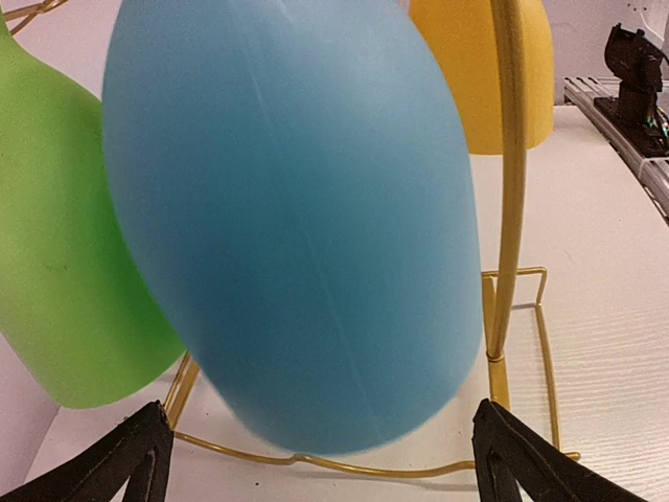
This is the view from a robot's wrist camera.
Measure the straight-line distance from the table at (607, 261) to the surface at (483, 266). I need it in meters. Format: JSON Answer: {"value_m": 0.135}
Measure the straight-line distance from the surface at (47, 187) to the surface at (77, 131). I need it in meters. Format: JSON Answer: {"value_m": 0.019}
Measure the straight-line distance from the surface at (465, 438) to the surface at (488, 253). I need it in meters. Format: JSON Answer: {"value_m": 0.187}
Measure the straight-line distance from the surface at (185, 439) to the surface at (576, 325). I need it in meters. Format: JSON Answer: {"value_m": 0.354}
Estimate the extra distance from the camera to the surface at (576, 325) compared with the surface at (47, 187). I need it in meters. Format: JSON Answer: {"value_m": 0.172}
